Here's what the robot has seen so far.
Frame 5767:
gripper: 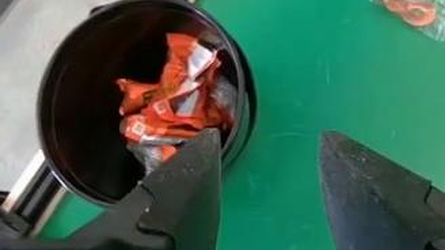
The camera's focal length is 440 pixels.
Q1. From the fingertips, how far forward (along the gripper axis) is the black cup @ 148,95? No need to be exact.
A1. around 24 cm

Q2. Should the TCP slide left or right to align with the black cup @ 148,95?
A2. left

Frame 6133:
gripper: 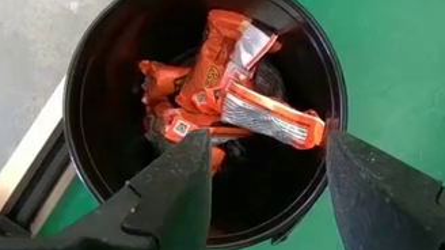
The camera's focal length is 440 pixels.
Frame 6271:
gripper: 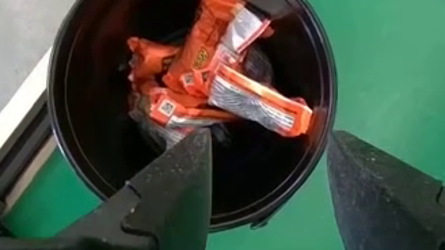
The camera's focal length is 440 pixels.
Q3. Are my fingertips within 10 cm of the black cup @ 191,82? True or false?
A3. false

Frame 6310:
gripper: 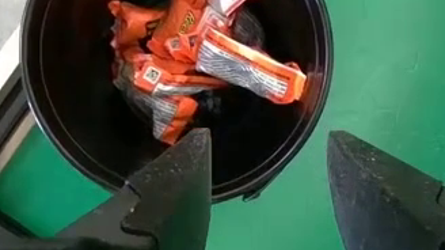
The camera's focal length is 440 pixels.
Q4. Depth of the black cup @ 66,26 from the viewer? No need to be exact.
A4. around 24 cm

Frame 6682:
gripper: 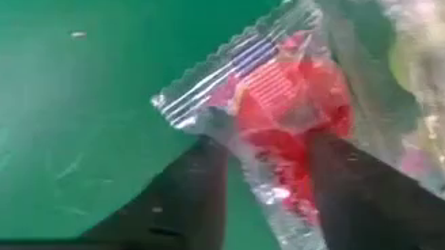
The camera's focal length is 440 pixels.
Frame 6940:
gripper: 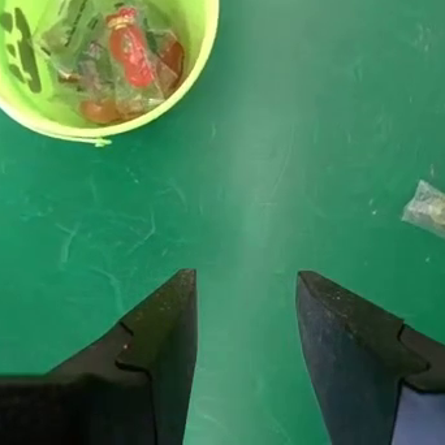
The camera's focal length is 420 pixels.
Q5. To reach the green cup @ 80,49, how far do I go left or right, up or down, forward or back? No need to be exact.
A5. 10 cm left, 6 cm up and 23 cm forward

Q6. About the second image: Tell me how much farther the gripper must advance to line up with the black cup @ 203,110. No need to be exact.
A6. around 17 cm

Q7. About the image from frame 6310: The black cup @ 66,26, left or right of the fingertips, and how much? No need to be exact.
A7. 10 cm left

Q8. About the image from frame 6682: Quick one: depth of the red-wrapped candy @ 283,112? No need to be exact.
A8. around 10 cm

